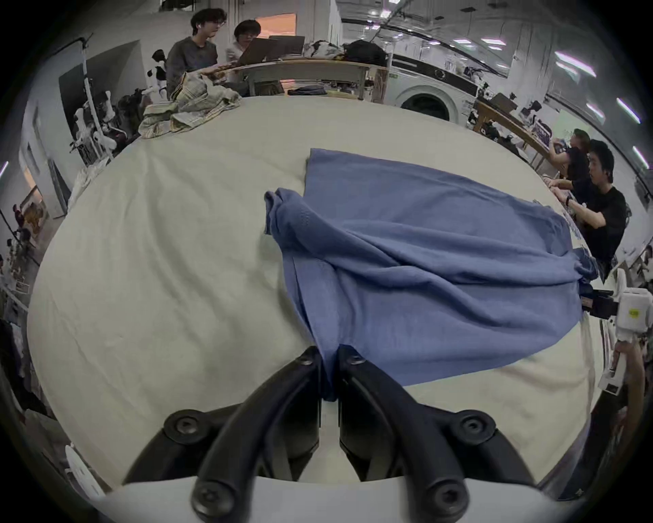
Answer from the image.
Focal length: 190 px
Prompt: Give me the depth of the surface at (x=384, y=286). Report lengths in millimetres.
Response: About 142 mm.

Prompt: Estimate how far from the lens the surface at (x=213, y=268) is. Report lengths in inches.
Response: About 5.9 in.

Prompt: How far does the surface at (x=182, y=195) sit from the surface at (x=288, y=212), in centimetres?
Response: About 17.3 cm.

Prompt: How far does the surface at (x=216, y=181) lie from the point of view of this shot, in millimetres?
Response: About 213 mm.

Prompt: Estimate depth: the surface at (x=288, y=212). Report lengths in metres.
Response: About 0.148 m.

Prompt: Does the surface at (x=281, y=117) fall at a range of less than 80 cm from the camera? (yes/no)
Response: Yes.

